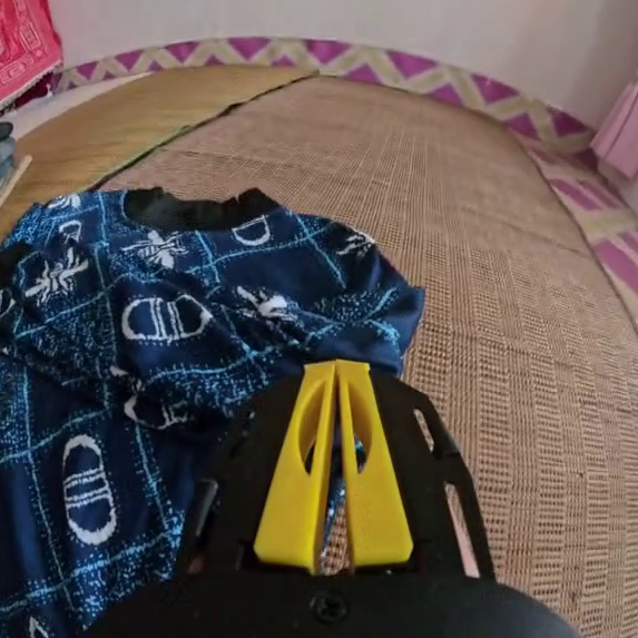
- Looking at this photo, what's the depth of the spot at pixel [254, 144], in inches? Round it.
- 26 inches
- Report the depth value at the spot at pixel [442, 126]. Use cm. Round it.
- 94 centimeters
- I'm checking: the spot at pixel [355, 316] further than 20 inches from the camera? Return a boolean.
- false
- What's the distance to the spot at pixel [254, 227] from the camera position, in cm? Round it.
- 41 centimeters
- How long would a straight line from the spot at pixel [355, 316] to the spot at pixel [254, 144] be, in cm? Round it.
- 57 centimeters
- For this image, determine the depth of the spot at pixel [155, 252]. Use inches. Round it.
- 14 inches
